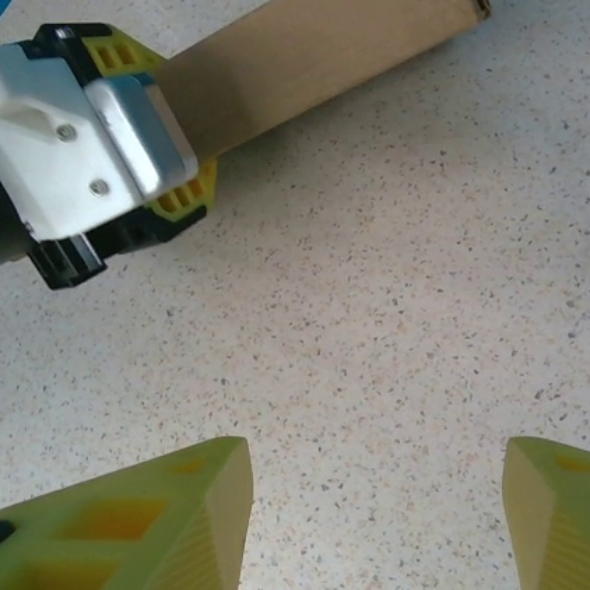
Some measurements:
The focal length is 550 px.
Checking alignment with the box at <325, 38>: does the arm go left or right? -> Confirmed: left.
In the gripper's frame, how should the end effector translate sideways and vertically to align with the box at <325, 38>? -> The gripper should go 2.3 centimetres left and 5.2 centimetres up.
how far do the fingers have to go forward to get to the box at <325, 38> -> Roughly 21.6 centimetres.
